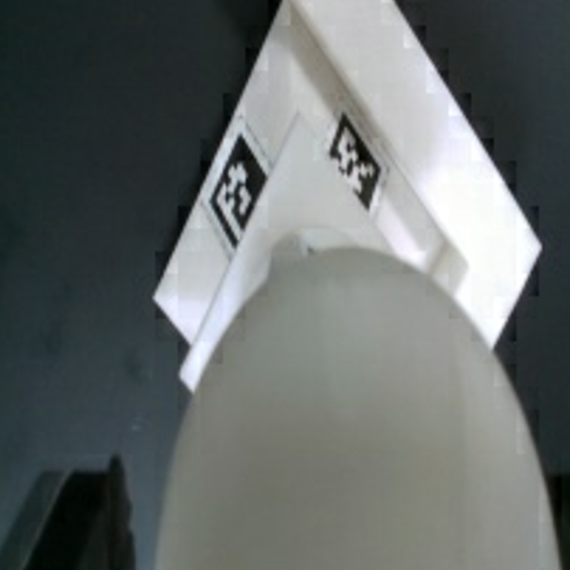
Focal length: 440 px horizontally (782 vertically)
Tell me how far into the scene the surface at 71,334 sits, measured from the camera. Answer in inches. Just the number.
Answer: 7.6
The bulb near 342,410 and the surface at 91,365: which one is nearer to the camera?
Answer: bulb near 342,410
Please tell me whether the surface at 213,475 or the surface at 483,55 is farther from the camera.
Answer: surface at 483,55
From where this photo was taken, how far away is the surface at 317,207, in inches? Just the number.
Answer: 4.9
Find the depth of the surface at 328,32. Answer in inches. Just the number.
Answer: 5.8
camera to the surface at 55,263 distance pls
Answer in inches. Just the number.
Answer: 7.4
